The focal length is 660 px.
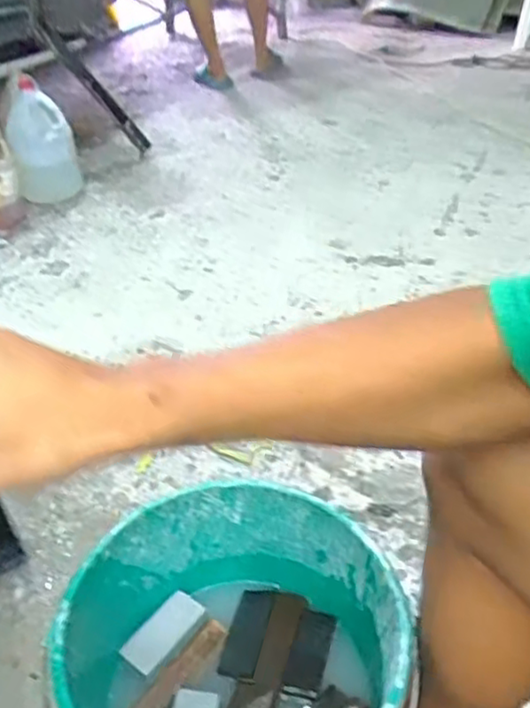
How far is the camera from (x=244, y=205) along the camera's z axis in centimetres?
172.9

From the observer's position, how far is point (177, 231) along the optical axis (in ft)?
5.36

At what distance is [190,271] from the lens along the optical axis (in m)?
1.48

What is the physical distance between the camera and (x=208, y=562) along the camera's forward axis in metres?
0.69

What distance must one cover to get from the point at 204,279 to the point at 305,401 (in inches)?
44.44

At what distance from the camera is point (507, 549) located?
403mm

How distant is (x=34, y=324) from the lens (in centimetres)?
134.5

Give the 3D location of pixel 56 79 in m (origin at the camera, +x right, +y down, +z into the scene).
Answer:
(-0.779, -1.024, 2.441)

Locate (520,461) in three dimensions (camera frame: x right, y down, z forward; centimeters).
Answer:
(14.0, 5.9, 36.7)

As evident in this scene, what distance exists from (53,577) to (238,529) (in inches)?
13.00

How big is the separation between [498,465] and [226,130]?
1.97 metres

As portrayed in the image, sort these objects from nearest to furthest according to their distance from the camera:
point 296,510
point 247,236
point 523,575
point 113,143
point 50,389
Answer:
point 50,389 → point 523,575 → point 296,510 → point 247,236 → point 113,143

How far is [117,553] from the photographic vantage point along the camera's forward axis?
61.0cm

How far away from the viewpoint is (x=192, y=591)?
0.70 meters

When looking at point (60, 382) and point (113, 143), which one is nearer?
point (60, 382)

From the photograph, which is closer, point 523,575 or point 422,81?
point 523,575

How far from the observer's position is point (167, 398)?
1.031 ft

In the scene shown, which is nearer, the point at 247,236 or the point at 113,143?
the point at 247,236

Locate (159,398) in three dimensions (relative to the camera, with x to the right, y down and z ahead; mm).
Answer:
(-50, 21, 314)

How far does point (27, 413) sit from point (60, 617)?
305mm

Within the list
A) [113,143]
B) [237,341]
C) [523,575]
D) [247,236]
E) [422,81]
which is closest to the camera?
[523,575]

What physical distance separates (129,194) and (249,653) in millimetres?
1406

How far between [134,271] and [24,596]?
0.82 meters
